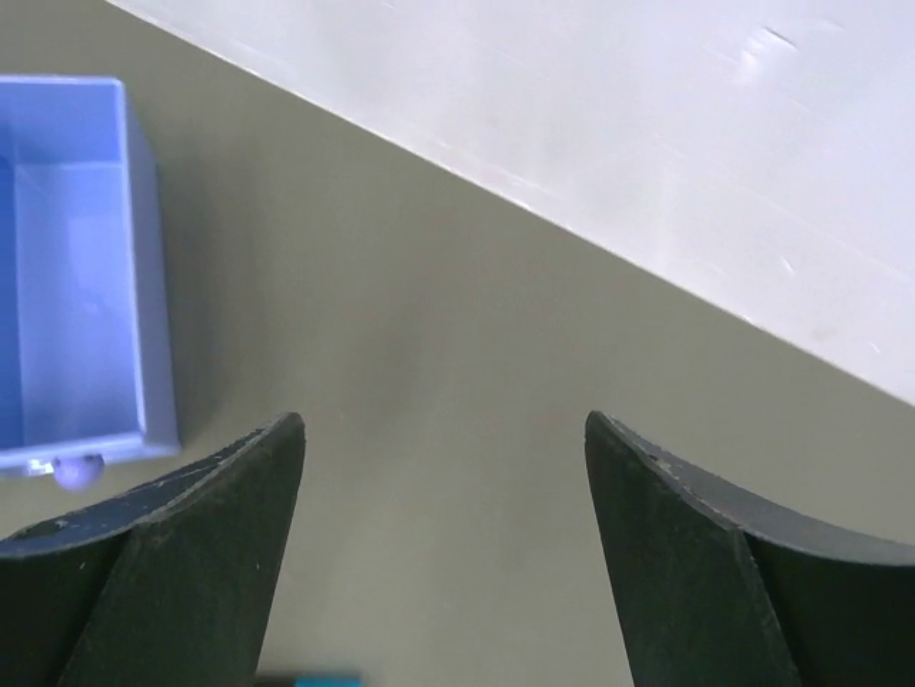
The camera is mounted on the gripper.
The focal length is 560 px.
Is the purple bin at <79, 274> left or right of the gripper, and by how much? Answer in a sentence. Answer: It comes to 19.8 centimeters left.
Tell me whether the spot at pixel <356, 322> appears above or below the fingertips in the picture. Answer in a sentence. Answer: The spot at pixel <356, 322> appears above the fingertips in the picture.
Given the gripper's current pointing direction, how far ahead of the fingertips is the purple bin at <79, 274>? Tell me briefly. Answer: About 14.1 centimeters, forward only.
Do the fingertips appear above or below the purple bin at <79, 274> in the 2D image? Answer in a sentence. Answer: In the 2D image, the fingertips are below the purple bin at <79, 274>.
